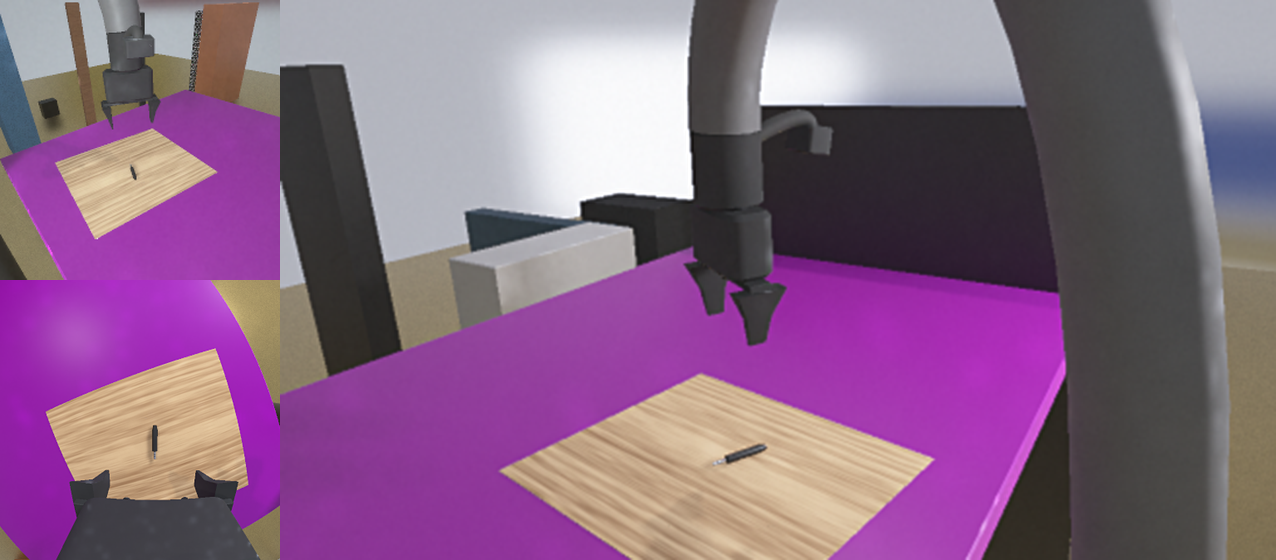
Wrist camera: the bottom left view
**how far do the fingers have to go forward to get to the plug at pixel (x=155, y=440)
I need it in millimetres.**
119 millimetres

